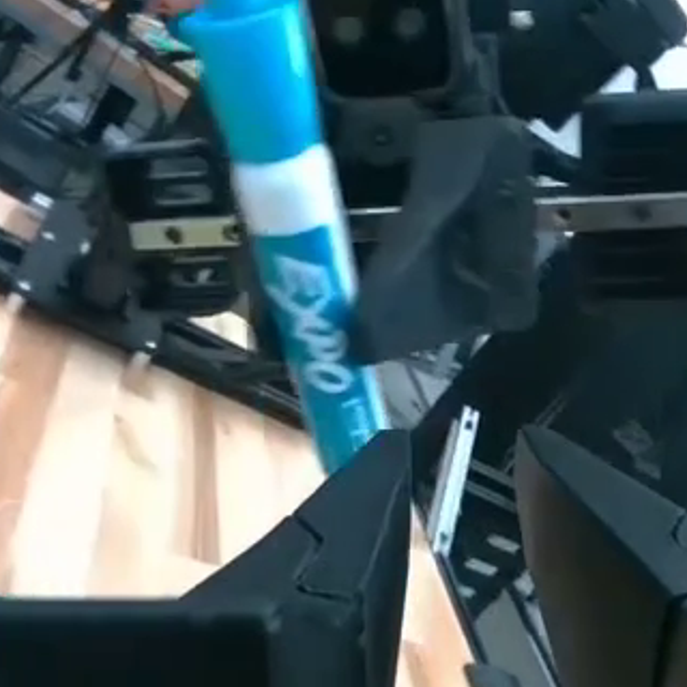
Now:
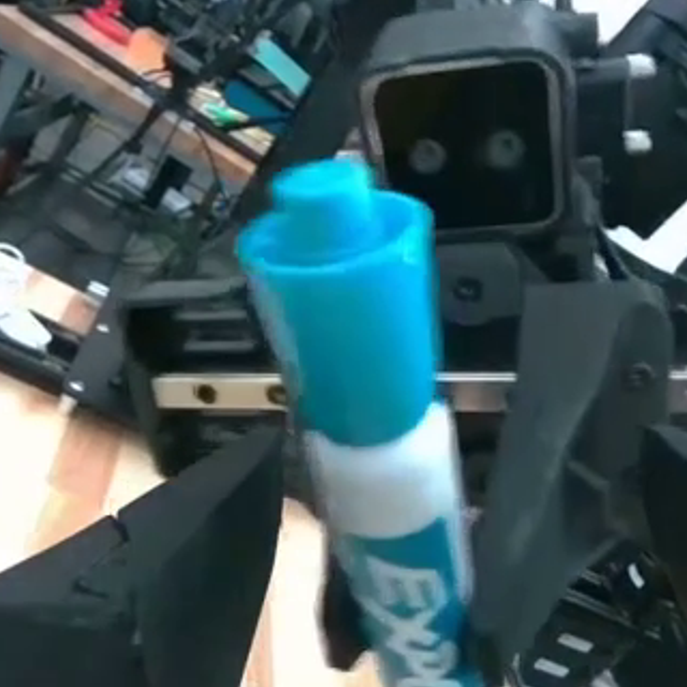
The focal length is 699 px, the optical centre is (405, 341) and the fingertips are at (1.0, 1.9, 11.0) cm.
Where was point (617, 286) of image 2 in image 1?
[493, 119]
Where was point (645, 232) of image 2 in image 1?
[556, 125]
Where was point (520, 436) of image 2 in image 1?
[403, 218]
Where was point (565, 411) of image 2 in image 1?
[441, 203]
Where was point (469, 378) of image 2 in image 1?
[381, 211]
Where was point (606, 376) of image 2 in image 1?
[478, 185]
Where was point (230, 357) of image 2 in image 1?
[194, 208]
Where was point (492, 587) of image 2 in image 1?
[373, 301]
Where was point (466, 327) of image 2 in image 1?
[378, 167]
